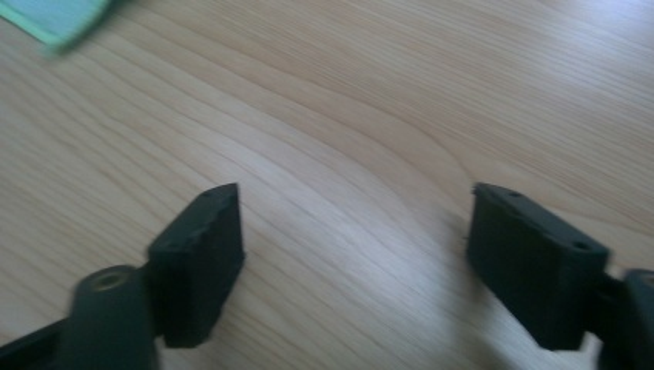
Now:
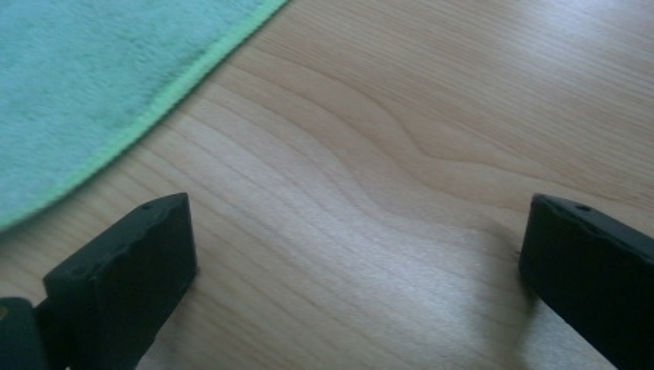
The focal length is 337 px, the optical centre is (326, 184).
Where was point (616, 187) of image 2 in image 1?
out of view
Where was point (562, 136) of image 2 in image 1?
[627, 176]
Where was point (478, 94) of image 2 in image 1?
[536, 132]
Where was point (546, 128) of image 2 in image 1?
[609, 168]
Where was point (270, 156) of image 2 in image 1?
[331, 192]
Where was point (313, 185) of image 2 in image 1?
[374, 222]
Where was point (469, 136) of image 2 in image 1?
[529, 175]
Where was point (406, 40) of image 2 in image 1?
[460, 75]
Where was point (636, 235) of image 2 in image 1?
on the gripper
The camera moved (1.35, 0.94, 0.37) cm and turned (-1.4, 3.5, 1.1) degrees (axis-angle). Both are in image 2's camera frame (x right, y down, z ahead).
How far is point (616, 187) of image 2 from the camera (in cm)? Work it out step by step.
Match in image 1: out of view, so can't triangulate
Estimated depth ≈ 10.8 cm
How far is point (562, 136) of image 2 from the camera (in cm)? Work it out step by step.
Match in image 1: (627, 176)
Lens distortion: small
Without the rotation = (627, 176) rotated by (1.4, -3.5, -1.1) degrees = (592, 163)
Parallax in x = 592 - 562 = 30 px
Pixels from centre = 592 - 326 = 266 px
Depth = (focal length × move right - pixels from centre × move ahead) / parallax = (337 × 1.35 - 266 × 0.37) / 30 = (454.95 - 98.42) / 30 = 356.53 / 30 = 11.9 cm
